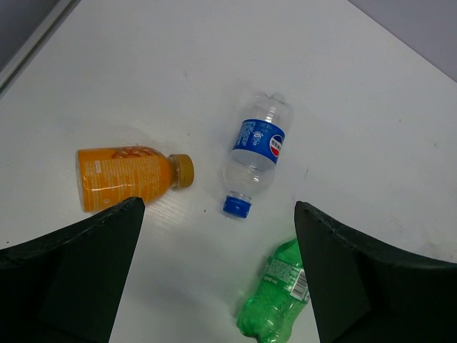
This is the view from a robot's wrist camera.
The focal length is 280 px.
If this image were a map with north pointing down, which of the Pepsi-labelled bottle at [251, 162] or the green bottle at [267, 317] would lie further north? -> The green bottle.
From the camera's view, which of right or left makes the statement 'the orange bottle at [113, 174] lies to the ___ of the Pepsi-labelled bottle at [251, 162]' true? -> Left.
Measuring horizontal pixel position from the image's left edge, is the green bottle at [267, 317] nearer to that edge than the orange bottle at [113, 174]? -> No.
